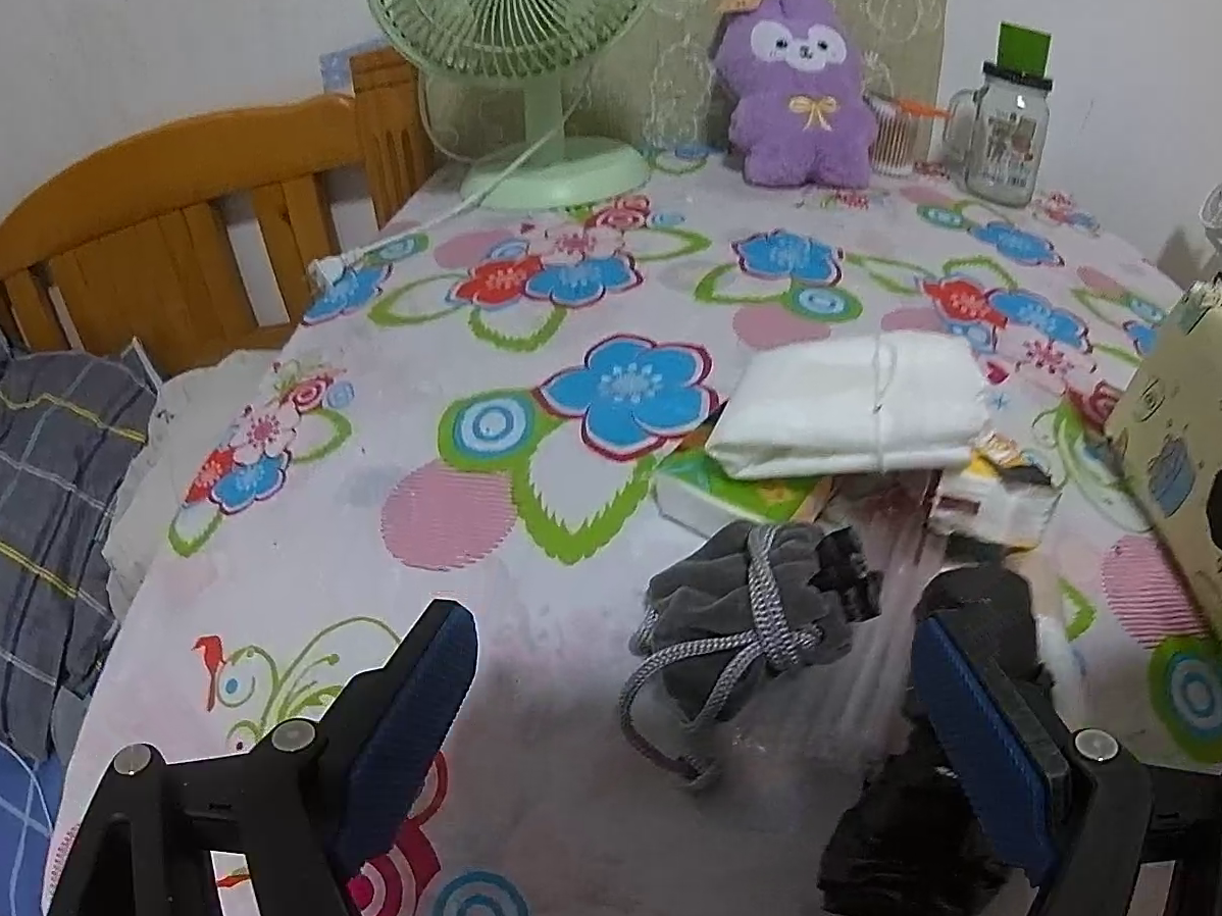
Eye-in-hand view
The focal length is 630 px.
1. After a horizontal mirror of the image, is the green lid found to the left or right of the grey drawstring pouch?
left
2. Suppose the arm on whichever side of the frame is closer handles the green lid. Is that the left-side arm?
no
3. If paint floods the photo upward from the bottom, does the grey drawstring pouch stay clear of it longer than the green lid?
no
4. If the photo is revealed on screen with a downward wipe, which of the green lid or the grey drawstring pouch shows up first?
the green lid
